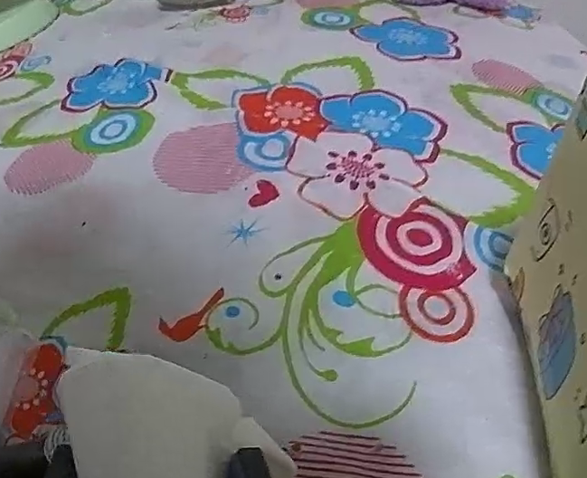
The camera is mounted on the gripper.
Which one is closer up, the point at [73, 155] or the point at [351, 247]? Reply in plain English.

Comparing the point at [73, 155] and the point at [351, 247], the smaller distance from the camera belongs to the point at [351, 247].

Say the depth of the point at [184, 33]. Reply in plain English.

Seen from the camera, the point at [184, 33] lies at a depth of 41.9 centimeters.

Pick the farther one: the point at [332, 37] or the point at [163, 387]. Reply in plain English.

Comparing the point at [332, 37] with the point at [163, 387], the object at greater depth is the point at [332, 37].

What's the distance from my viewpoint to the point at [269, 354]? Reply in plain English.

The camera sees the point at [269, 354] at a depth of 18.9 centimeters.

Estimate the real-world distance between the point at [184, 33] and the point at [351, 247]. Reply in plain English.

The point at [184, 33] and the point at [351, 247] sit about 27.5 centimeters from each other.

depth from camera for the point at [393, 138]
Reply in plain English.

The picture puts the point at [393, 138] at a depth of 29.4 centimeters.

